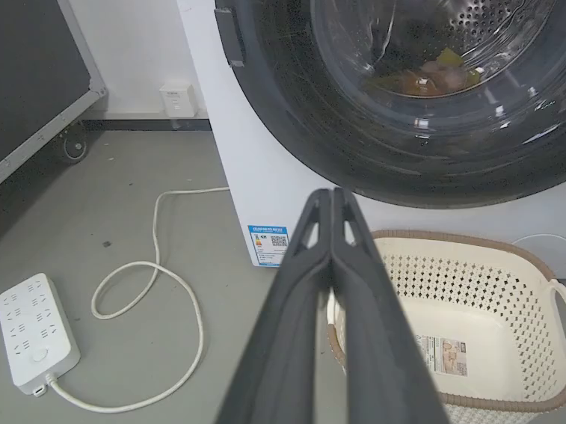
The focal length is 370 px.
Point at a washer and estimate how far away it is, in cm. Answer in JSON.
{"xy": [453, 63], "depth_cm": 45.0}
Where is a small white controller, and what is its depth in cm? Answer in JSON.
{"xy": [37, 337], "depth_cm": 61.1}
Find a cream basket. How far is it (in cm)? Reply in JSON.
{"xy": [476, 287], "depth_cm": 60.1}
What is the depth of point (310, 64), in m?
0.434
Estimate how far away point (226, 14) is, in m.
0.377
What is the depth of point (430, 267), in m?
0.604
